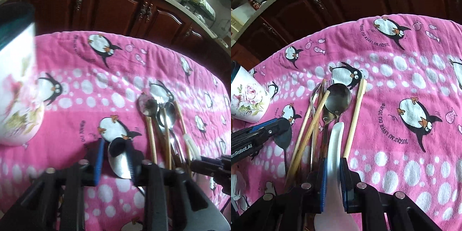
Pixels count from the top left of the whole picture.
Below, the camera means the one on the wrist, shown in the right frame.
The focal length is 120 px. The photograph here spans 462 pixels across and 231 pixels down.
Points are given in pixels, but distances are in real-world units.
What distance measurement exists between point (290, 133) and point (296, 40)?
86.7 cm

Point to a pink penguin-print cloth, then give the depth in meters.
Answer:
(420,83), 0.137 meters

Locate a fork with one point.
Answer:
(324, 85)

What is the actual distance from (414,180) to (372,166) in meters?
0.05

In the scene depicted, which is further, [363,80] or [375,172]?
[363,80]

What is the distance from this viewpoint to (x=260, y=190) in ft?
0.49

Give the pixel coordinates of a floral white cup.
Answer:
(242, 99)

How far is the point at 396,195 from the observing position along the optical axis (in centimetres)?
6.6

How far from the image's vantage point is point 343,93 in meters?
0.16

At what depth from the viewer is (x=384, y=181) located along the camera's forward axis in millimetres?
109

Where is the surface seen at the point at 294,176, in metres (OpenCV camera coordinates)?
(-0.069, 0.081, 0.141)

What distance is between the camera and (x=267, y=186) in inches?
5.89

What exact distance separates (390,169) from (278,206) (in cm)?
10.5

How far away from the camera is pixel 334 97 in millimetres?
166

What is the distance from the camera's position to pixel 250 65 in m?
0.81

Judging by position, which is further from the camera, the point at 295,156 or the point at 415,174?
the point at 295,156

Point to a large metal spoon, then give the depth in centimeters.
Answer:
(337,101), 16.4 centimeters

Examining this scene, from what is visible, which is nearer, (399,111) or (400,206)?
(400,206)

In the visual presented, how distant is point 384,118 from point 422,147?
0.06 meters

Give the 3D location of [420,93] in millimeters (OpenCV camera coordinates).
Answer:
(92, -29, 133)

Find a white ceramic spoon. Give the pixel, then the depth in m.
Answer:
(334, 160), 0.119 m

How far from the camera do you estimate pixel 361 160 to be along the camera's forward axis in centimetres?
12.7
